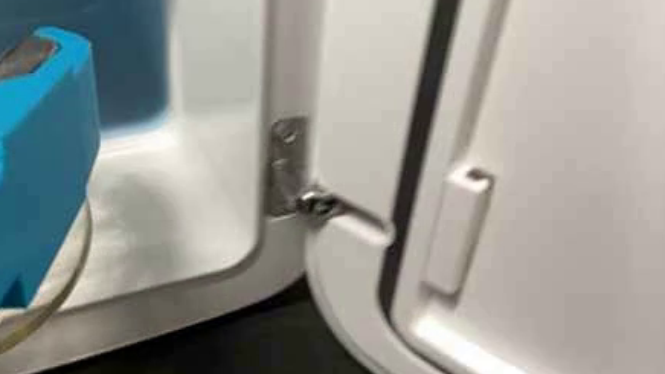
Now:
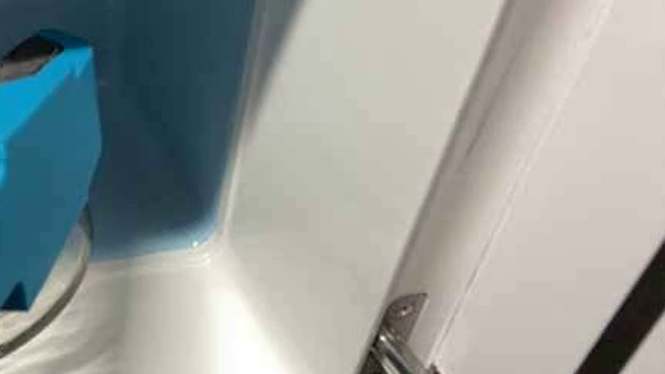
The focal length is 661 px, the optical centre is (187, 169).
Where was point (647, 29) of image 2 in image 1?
out of view
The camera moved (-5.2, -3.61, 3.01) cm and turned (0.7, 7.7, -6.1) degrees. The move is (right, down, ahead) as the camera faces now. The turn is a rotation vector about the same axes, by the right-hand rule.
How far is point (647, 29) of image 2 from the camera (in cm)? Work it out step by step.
Same point in image 1: out of view, so can't triangulate
Depth by eye: about 11.5 cm
